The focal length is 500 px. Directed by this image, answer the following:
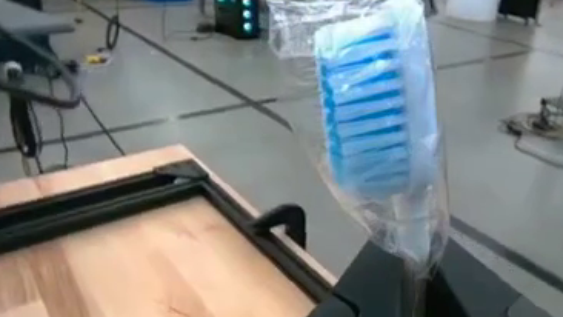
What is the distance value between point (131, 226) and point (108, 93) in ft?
10.180

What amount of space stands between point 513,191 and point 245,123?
1632 millimetres

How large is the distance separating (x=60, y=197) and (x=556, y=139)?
3149 millimetres

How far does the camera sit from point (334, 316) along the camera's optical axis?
0.067 m

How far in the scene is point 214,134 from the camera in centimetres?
301.9

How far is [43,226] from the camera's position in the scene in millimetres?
651

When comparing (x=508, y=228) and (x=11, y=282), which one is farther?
(x=508, y=228)

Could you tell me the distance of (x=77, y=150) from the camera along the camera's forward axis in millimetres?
2824

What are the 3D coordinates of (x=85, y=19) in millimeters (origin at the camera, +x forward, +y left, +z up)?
(5384, 1922, 1391)

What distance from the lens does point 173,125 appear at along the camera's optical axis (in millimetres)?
3147

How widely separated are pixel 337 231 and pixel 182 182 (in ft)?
4.814

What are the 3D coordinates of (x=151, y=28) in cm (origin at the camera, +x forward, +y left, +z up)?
(524.8, 125.7, 128.9)

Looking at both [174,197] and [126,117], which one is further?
[126,117]

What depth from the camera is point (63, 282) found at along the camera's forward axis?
0.582 m

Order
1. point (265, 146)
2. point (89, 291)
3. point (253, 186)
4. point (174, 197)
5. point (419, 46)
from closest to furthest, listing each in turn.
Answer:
point (419, 46) < point (89, 291) < point (174, 197) < point (253, 186) < point (265, 146)

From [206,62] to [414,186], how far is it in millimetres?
4353

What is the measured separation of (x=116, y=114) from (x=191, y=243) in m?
2.779

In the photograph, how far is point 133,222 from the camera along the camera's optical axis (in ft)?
2.251

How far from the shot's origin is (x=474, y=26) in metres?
5.769

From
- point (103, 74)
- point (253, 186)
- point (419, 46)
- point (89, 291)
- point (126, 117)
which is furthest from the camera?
point (103, 74)

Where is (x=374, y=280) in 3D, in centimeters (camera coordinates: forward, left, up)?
(7.7, -1.5, -1.9)

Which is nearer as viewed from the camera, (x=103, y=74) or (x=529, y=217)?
(x=529, y=217)

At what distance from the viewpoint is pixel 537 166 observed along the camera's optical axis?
271.5cm
